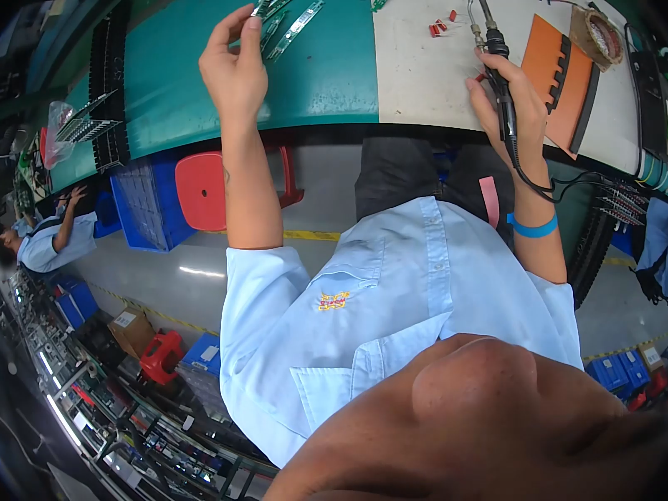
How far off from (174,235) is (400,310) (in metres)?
1.167

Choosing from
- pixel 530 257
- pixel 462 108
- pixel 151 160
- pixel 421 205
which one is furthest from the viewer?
pixel 151 160

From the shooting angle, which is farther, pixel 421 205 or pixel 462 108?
pixel 421 205

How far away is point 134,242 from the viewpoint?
3.580 feet

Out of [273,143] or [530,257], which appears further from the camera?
[273,143]

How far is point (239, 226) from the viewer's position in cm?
33.4

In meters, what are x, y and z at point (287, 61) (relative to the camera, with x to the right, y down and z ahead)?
(-0.060, -0.247, 0.265)

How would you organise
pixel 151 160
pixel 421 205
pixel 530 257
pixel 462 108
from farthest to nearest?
pixel 151 160 → pixel 421 205 → pixel 530 257 → pixel 462 108

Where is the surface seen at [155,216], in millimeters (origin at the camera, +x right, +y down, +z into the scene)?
(-770, -144, 905)

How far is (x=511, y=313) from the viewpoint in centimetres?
23.8

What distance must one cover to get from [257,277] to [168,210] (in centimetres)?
96.1

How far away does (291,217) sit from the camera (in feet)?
3.962

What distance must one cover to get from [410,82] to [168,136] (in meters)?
0.396

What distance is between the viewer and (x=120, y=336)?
1.716 meters

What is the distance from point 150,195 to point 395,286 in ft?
3.567

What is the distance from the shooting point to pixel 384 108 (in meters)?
0.270

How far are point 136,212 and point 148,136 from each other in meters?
0.953

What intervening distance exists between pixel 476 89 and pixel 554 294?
28.4 centimetres

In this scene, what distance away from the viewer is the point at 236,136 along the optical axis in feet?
0.789

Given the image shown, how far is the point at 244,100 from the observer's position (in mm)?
212

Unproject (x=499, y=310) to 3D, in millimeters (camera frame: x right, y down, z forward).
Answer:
(189, 69, 244)

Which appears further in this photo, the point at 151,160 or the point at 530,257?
the point at 151,160

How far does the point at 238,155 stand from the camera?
0.841 feet
